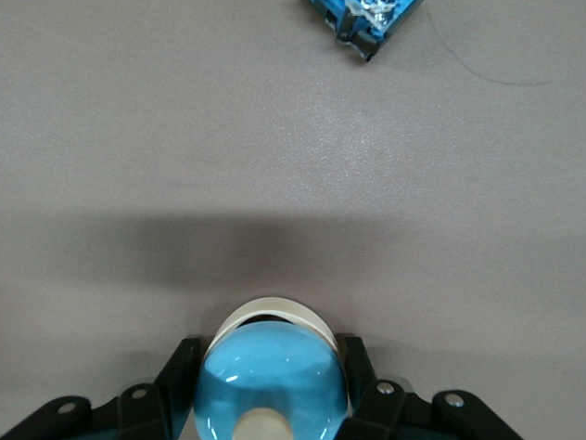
measured depth of the surface at (238, 269) (centimetres) = 15.2
camera-to-surface at (316, 232) distance (centimetres) = 15.0
the surface at (133, 201) depth estimate (centimetres) = 15.0
